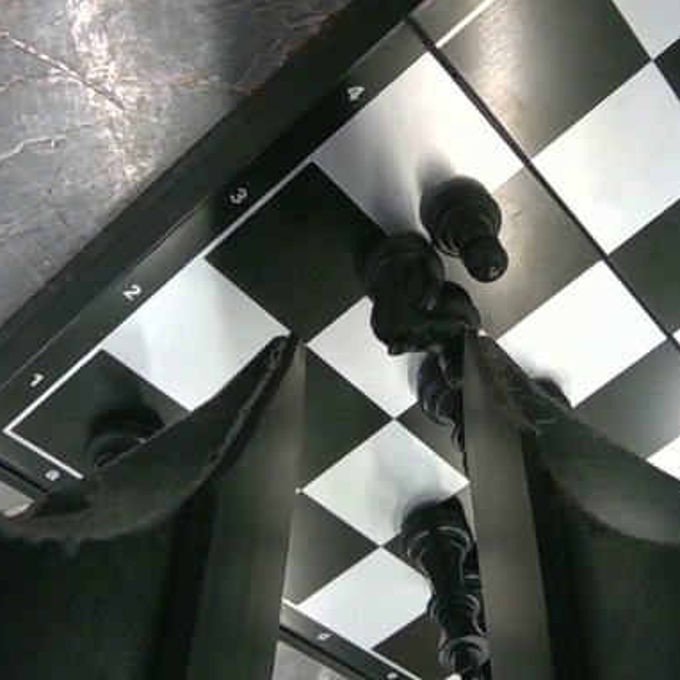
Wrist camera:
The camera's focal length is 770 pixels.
Does the board located at (638, 61) appear to the left or to the right of the black pawn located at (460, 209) in the frame? -> right
Does the black pawn have a width larger than 3 cm? True or false? -> false
Moving the board located at (638, 61) toward the black pawn: up or down, as seen in the picture? -> down
